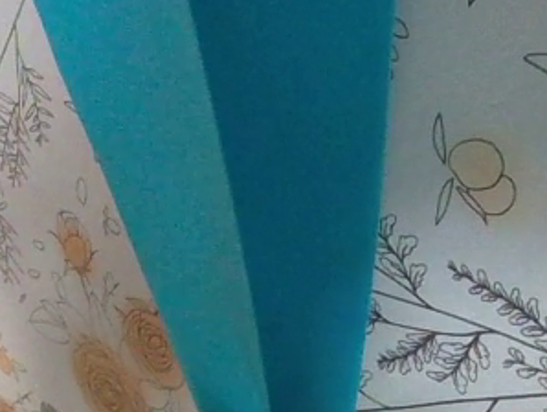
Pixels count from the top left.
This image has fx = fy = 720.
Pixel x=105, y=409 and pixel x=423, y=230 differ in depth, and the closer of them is pixel x=423, y=230.
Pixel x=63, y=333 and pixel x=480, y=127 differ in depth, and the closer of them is pixel x=480, y=127.
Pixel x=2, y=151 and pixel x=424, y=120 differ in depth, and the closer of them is pixel x=424, y=120.
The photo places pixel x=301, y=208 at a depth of 120 mm.
